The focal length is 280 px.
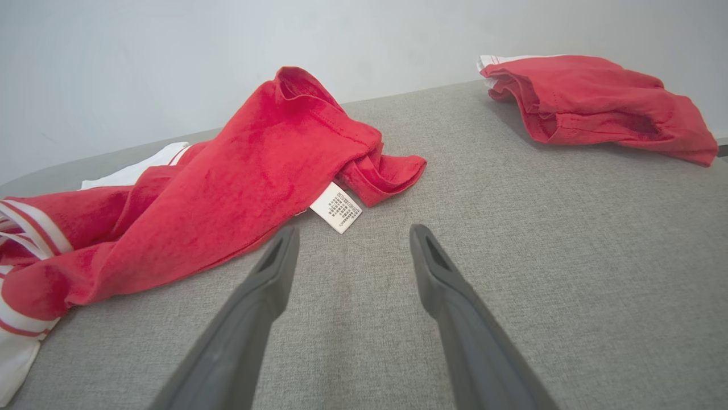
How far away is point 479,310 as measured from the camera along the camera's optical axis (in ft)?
0.24

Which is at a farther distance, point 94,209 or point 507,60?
point 507,60

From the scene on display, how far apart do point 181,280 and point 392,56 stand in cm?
51.7

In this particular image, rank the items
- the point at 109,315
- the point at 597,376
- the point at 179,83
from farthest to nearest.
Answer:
the point at 179,83, the point at 109,315, the point at 597,376

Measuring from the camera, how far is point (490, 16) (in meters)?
0.48

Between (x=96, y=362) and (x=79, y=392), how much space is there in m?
0.02

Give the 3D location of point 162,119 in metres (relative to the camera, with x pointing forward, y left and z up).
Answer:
(0.588, 0.441, 0.226)

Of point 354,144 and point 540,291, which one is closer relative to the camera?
point 540,291

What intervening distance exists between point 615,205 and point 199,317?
0.953 feet

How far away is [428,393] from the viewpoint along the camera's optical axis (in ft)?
0.41

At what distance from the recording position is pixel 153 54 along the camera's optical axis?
51.0 centimetres

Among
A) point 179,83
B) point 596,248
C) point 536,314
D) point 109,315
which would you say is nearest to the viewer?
point 536,314

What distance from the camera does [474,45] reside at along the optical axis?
51.0 cm

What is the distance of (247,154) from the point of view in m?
0.21

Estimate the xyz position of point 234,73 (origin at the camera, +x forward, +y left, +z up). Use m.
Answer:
(0.535, 0.258, 0.294)

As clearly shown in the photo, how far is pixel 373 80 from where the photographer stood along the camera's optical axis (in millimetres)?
547

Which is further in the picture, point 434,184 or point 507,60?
point 507,60

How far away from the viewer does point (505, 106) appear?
313 millimetres

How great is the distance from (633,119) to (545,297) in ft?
0.59

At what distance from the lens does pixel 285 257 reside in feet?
0.30

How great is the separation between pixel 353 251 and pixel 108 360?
0.17m

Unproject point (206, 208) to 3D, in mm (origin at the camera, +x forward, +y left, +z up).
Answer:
(188, 110, 11)

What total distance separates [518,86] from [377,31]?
35.5cm
